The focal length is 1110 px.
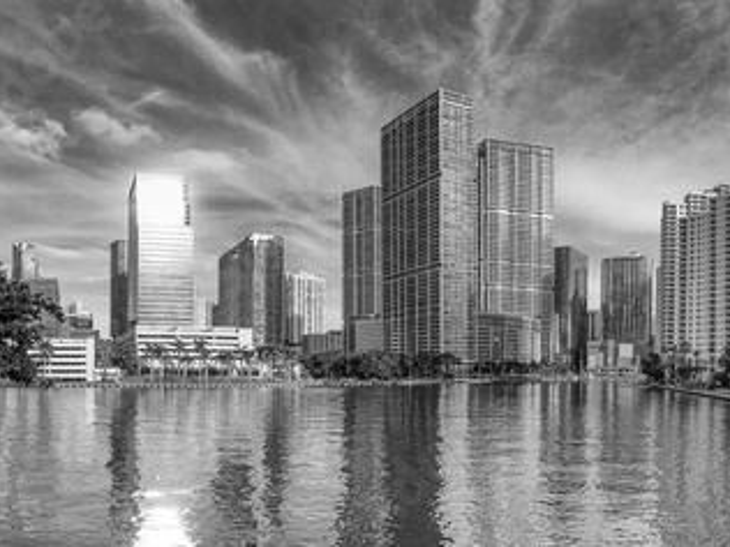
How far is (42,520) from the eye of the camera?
4766cm

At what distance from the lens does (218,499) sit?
55.3m

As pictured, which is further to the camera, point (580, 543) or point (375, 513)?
point (375, 513)

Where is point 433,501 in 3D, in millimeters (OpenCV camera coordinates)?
(3330, 11407, 55587)

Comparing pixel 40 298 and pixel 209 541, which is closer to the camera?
pixel 40 298

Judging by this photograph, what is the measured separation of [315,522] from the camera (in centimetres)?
4827

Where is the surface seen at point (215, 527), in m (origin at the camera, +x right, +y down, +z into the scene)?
(-6.37, 10.76, 46.93)

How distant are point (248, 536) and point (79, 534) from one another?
6.79 m

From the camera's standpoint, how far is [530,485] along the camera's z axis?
203 ft

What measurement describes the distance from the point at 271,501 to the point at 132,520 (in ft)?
27.7

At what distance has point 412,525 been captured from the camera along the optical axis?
159ft

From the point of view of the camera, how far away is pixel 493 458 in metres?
78.5

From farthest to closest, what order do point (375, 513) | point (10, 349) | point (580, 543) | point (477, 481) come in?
point (477, 481) → point (375, 513) → point (580, 543) → point (10, 349)

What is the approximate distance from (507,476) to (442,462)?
888cm

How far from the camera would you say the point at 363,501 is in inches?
2177

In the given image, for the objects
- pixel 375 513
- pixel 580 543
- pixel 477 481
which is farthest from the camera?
pixel 477 481

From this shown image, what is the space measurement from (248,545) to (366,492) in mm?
16651

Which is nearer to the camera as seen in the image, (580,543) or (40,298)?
(40,298)

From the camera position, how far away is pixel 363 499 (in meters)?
56.2

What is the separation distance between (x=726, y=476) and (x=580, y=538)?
2469cm

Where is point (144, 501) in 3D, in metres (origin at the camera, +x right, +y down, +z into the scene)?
(-10.78, 11.10, 53.69)

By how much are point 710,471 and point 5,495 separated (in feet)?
135

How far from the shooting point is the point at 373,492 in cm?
5875
